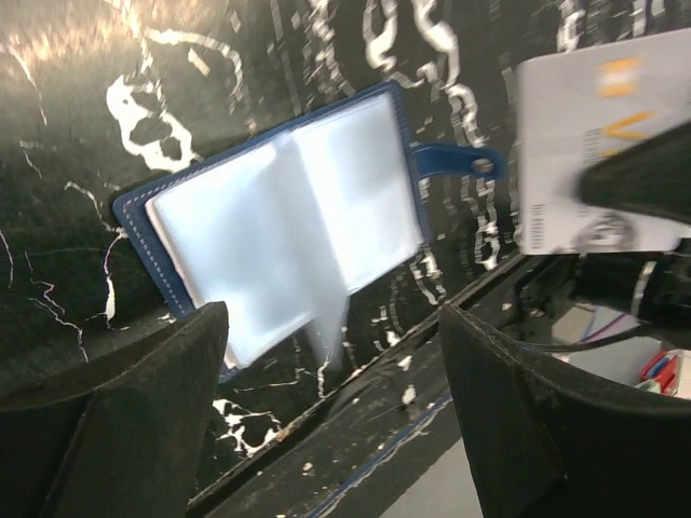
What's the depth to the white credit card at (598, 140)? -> 13.9 cm
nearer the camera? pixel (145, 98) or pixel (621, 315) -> Pixel (145, 98)
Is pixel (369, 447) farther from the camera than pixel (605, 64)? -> Yes
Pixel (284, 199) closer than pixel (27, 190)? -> No
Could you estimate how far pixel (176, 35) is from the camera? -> 17.0 cm
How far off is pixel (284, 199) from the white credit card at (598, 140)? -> 13.2 cm
